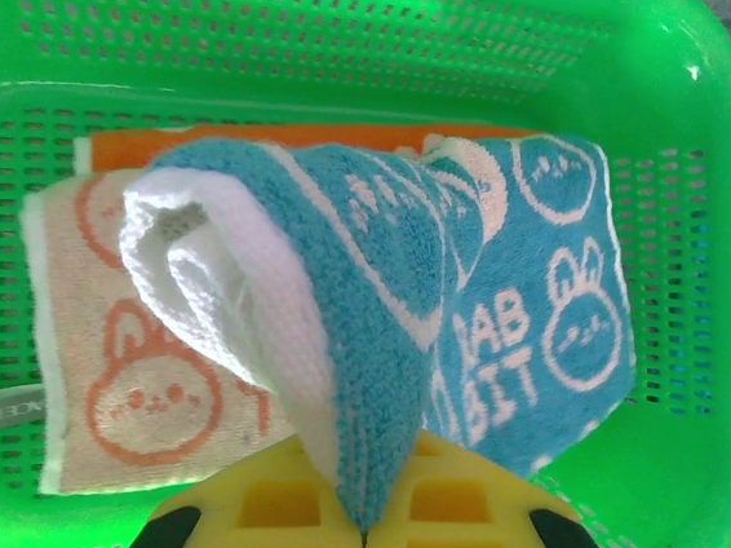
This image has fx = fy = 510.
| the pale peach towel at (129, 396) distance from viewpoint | 0.191 m |
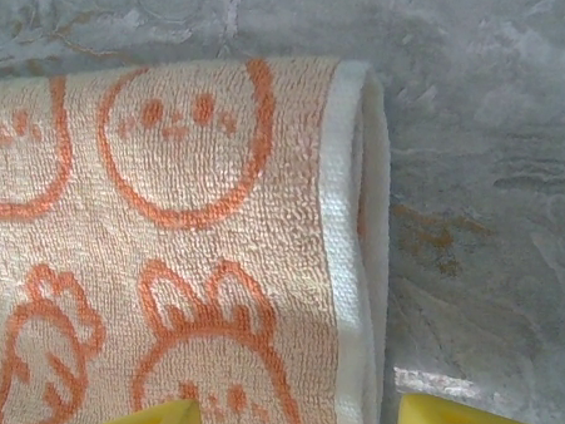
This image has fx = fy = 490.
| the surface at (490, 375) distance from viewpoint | 0.114 m |
